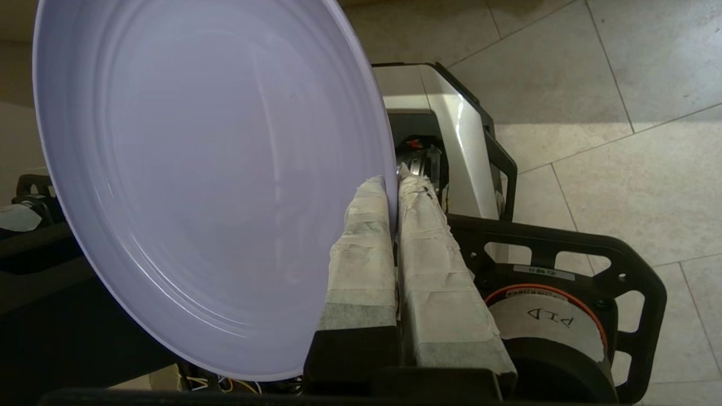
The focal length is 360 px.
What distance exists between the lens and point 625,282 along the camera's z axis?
0.246m

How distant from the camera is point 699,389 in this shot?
93.7 cm

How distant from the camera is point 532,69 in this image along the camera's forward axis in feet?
2.808

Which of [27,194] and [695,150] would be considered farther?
[695,150]

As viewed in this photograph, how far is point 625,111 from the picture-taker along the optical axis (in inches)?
31.72

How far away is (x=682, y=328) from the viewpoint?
899 millimetres

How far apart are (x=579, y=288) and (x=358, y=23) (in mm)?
955

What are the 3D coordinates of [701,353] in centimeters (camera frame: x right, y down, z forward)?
(84.9, 37.3, 90.1)

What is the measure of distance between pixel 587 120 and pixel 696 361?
0.679 metres

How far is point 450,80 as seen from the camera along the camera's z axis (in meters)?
0.732

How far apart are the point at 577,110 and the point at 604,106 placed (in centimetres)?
5.4

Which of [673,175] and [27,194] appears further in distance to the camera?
[673,175]

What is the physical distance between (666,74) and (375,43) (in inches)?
26.63

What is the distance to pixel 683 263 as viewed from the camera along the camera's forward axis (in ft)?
2.791

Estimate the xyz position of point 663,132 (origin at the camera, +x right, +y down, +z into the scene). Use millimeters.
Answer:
(661, -157, 789)

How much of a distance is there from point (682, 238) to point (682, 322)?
0.229m

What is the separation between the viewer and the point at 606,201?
873mm

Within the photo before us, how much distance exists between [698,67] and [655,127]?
0.129 metres

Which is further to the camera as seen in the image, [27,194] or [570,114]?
[570,114]

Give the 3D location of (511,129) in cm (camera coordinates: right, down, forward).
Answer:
(37.7, -18.8, 91.4)

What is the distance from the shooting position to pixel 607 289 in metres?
0.246
